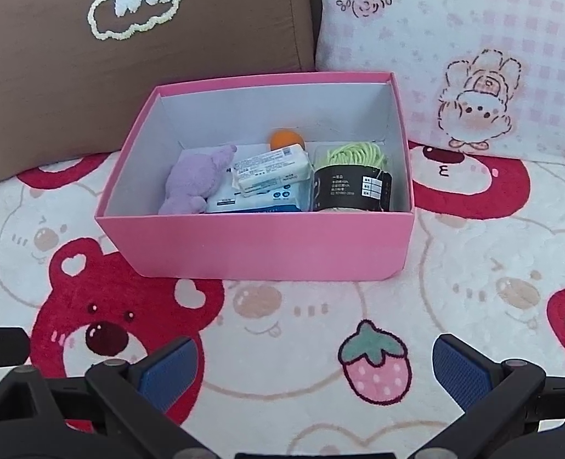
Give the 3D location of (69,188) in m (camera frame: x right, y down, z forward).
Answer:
(-0.311, -0.061, 0.536)

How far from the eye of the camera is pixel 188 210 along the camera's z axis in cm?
43.3

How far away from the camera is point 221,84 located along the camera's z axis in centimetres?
45.4

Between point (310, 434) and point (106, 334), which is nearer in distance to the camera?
point (310, 434)

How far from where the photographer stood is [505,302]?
0.354m

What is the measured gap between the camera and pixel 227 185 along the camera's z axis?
46.7 cm

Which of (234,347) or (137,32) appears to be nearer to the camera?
(234,347)

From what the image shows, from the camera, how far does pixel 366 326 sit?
1.204ft

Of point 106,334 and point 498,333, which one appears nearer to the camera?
point 498,333

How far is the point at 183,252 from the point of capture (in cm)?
38.2

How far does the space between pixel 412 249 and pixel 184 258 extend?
0.230 m

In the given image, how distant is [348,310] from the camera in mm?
381

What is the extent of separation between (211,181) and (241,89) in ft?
0.375

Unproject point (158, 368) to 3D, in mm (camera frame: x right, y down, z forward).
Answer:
(-34, 37, 101)

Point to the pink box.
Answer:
(258, 242)

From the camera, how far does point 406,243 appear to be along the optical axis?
1.102 ft

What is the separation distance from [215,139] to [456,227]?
12.64 inches

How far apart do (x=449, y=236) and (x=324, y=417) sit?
227 millimetres
